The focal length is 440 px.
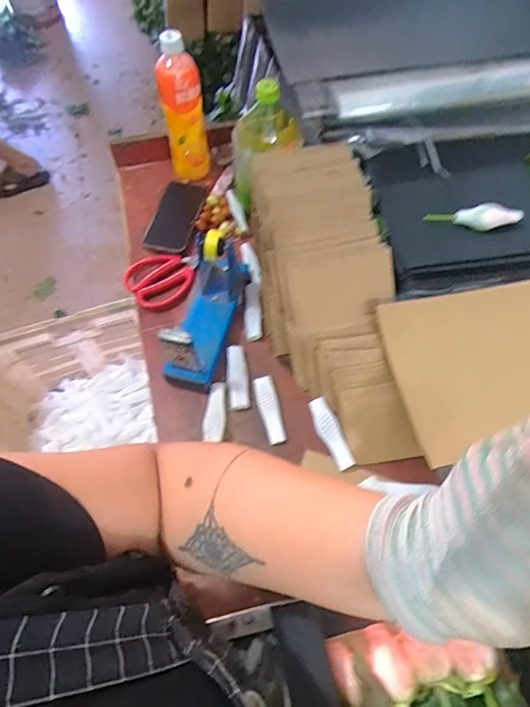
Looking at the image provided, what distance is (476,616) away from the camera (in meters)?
0.155

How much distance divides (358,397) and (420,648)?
10.65 inches

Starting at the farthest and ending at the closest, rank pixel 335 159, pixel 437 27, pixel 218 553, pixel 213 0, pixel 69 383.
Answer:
pixel 213 0 > pixel 69 383 > pixel 437 27 > pixel 335 159 > pixel 218 553

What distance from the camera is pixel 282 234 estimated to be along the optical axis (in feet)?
1.855

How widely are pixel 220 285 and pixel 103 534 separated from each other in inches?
17.22

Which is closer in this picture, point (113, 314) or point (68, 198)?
point (113, 314)

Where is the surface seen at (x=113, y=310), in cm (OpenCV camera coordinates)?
(-41.6, -11.7, 120.4)

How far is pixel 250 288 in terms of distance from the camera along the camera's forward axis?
65.4 cm

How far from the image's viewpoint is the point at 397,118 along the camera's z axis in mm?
598

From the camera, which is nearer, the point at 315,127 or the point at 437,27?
the point at 315,127

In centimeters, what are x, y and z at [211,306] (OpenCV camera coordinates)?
(-7.5, -6.6, 61.9)

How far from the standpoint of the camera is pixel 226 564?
0.803 feet

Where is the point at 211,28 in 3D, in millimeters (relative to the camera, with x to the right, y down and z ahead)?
(-228, -1376, 1860)

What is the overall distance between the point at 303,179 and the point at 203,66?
1.881 metres

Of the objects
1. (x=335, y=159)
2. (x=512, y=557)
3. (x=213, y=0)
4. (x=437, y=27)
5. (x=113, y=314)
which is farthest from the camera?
(x=213, y=0)

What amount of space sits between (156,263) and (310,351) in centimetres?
28.9

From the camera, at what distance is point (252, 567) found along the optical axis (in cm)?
23.4

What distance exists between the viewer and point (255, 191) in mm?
621

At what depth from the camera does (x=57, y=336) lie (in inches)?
47.39

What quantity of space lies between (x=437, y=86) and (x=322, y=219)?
24.7cm

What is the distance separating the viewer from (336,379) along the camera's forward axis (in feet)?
1.798

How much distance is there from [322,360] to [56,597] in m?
0.420

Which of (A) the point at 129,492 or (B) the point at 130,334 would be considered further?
(B) the point at 130,334
